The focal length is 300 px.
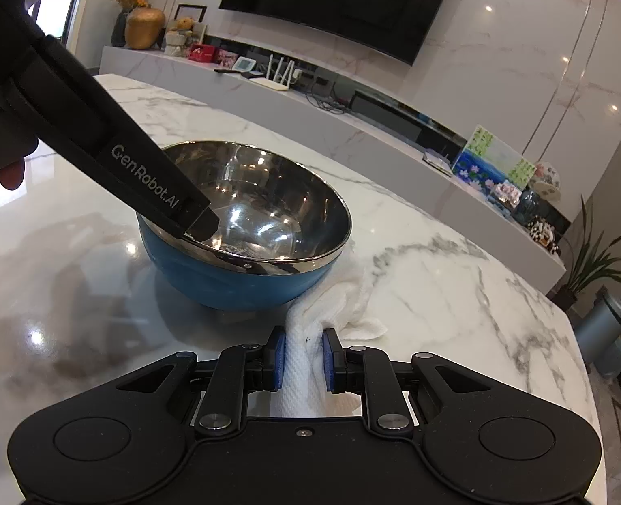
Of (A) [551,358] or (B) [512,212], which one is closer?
(A) [551,358]

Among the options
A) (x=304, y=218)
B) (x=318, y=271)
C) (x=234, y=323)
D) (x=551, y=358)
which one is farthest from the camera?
(x=551, y=358)

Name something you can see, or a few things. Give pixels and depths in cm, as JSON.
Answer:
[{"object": "cloth", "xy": [303, 353], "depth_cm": 11.8}]

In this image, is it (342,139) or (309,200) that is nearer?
(309,200)

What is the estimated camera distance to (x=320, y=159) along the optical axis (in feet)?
1.442

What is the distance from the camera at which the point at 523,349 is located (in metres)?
0.266

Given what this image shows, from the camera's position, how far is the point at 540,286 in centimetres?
116.0

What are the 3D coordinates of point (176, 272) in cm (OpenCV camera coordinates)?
(-6.0, 0.9, 12.8)

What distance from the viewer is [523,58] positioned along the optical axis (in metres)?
0.942

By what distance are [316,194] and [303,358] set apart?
11.0cm

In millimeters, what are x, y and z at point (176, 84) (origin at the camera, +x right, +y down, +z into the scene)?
(-754, -964, 1416)

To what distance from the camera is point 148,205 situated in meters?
0.099

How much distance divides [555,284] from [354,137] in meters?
1.260

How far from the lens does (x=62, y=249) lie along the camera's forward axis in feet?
0.510

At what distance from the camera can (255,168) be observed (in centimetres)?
19.7

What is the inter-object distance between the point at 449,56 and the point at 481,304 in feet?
4.414

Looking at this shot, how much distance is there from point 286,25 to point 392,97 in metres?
0.699

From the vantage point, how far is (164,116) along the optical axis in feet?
1.252
